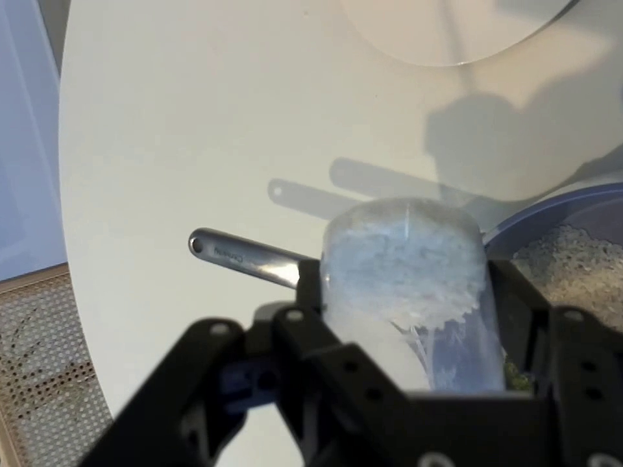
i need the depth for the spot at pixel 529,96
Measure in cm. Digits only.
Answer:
32.3
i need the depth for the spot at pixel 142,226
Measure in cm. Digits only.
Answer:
63.3
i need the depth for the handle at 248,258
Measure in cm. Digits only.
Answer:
33.2
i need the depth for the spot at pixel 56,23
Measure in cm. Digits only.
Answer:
203.7
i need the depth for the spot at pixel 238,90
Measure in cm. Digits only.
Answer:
48.2
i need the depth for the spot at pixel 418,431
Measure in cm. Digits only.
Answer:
7.5
